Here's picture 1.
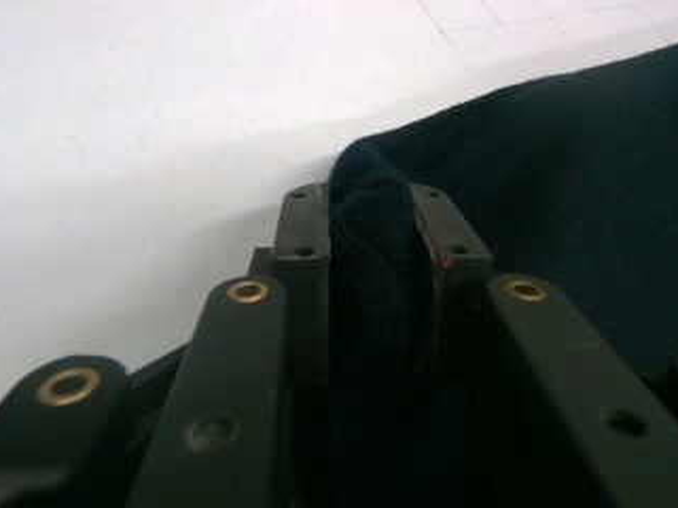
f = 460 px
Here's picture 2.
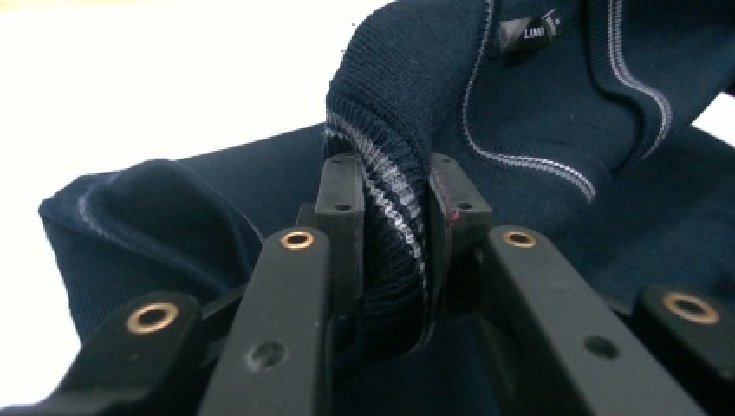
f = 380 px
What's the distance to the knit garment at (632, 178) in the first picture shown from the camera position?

0.140 m

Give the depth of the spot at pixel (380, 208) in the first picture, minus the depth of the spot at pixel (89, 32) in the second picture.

-0.226 m

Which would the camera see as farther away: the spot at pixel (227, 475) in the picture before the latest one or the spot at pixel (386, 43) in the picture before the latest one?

the spot at pixel (386, 43) in the picture before the latest one

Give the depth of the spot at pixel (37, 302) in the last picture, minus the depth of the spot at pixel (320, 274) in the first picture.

0.079 m

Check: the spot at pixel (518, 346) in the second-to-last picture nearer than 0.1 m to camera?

yes

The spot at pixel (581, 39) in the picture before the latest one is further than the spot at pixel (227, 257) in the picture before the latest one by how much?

0.087 m

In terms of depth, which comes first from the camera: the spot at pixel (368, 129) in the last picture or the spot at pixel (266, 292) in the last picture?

the spot at pixel (266, 292) in the last picture

